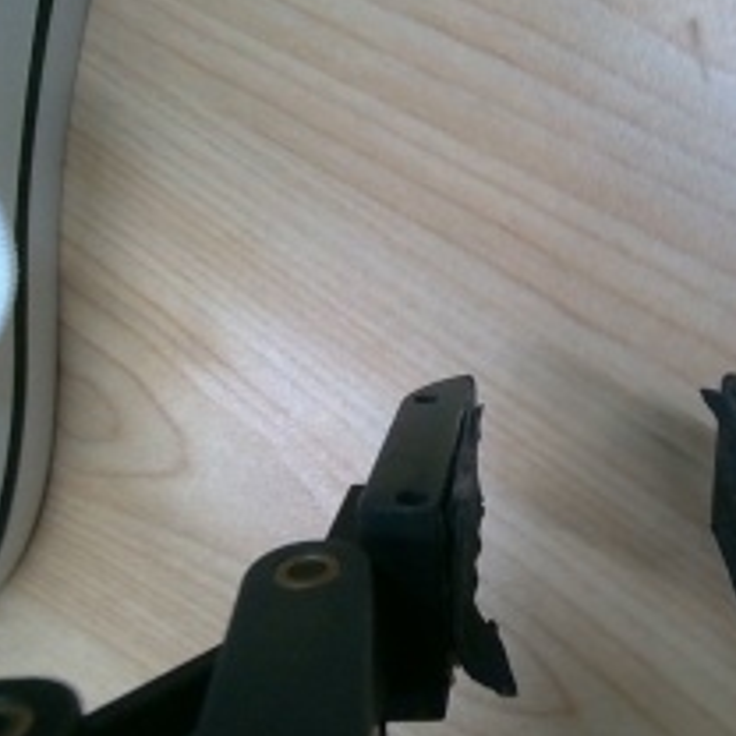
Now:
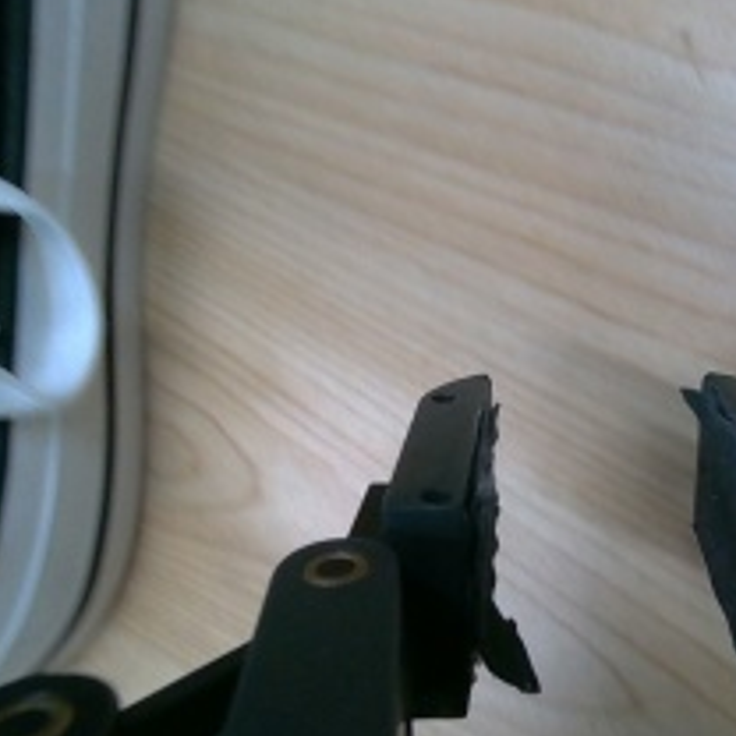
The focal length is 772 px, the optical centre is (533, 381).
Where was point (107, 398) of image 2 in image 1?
[16, 348]
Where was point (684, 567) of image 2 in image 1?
[631, 577]
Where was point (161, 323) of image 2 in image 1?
[80, 265]
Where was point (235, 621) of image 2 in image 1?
[152, 595]
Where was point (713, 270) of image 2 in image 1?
[693, 284]
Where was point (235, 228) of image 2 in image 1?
[173, 168]
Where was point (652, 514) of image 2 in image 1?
[605, 525]
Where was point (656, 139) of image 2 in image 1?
[650, 135]
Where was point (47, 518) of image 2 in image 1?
out of view
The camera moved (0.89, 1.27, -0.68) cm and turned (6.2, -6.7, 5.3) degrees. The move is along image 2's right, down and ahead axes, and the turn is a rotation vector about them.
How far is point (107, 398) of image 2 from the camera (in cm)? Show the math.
Match in image 1: (16, 348)
Lens distortion: small
Corrected for the turn = (16, 348) rotated by (-6.2, 6.7, -5.3) degrees = (139, 472)
Shift in y = 472 - 398 = 74 px
Pixels from centre = 472 - 381 = 91 px
Depth = (focal length * move down - pixels from centre * move ahead) / shift = (772 * 1.27 - 91 * (-0.68)) / 74 = (980.44 - (-61.88)) / 74 = 1042.32 / 74 = 14.1 cm
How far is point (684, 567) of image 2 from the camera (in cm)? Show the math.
Match in image 1: (631, 577)
Lens distortion: small
Corrected for the turn = (631, 577) rotated by (-6.2, 6.7, -5.3) degrees = (752, 660)
Shift in y = 660 - 567 = 93 px
Pixels from centre = 660 - 381 = 279 px
Depth = (focal length * move down - pixels from centre * move ahead) / shift = (772 * 1.27 - 279 * (-0.68)) / 93 = (980.44 - (-189.72)) / 93 = 1170.16 / 93 = 12.6 cm
